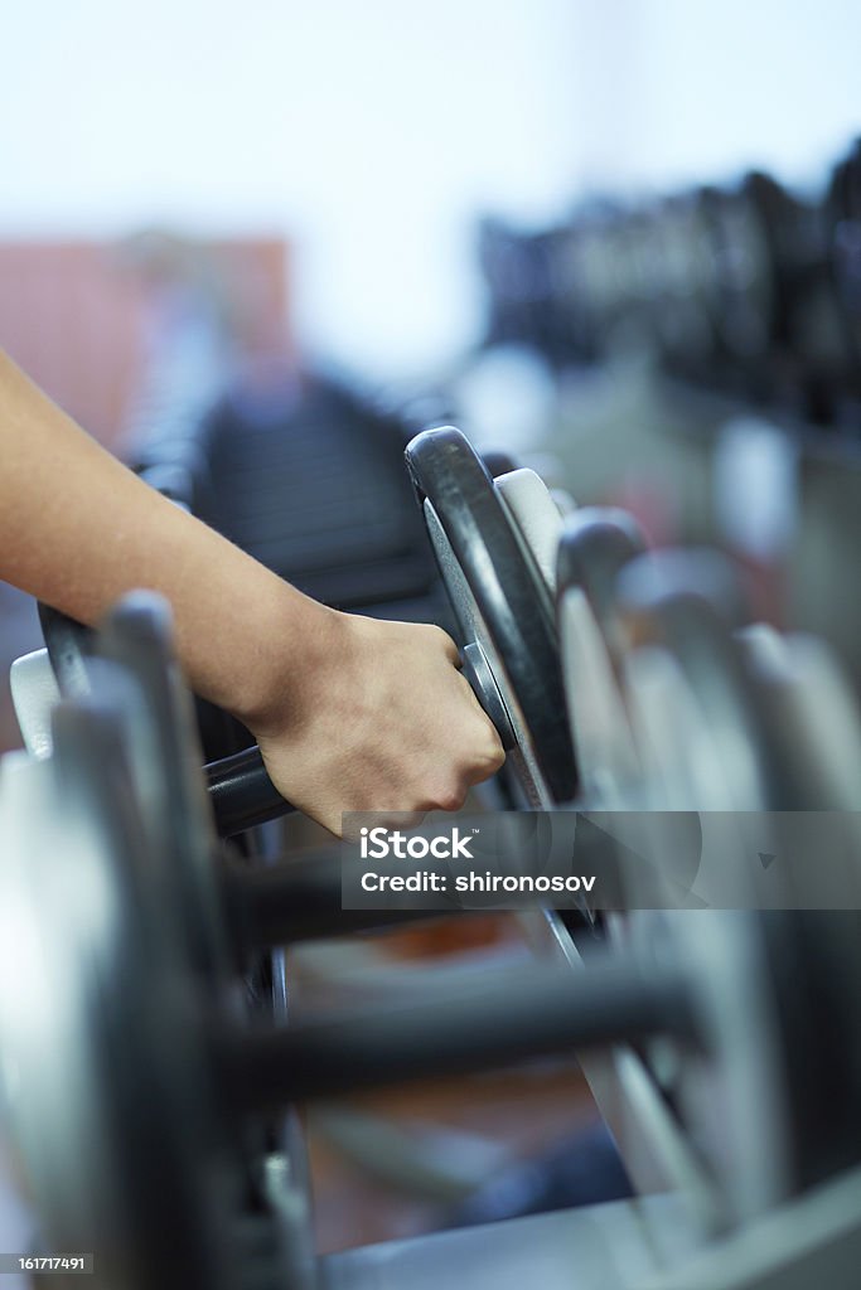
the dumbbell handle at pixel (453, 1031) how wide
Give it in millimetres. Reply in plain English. The dumbbell handle at pixel (453, 1031) is approximately 26 mm in width.
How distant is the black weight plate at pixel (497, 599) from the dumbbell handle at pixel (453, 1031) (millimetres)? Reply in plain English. The real-world distance between the dumbbell handle at pixel (453, 1031) and the black weight plate at pixel (497, 599) is approximately 191 mm.
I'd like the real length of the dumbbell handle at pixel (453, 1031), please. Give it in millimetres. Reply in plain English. From one end to the other, the dumbbell handle at pixel (453, 1031) is roughly 145 mm.
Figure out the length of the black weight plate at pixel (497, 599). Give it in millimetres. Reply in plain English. The true length of the black weight plate at pixel (497, 599), not its pixel size, is 148 mm.
